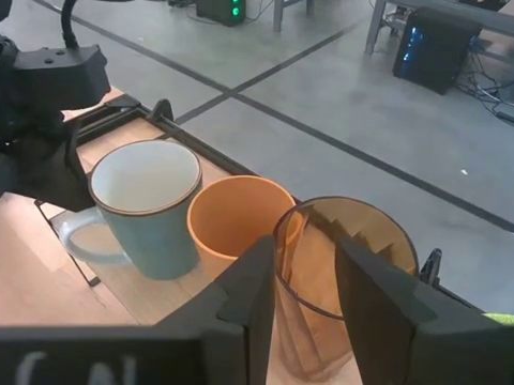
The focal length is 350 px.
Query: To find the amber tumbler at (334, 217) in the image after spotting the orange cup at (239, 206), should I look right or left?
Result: right
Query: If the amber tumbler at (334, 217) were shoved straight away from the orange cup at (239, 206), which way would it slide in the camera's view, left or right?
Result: right
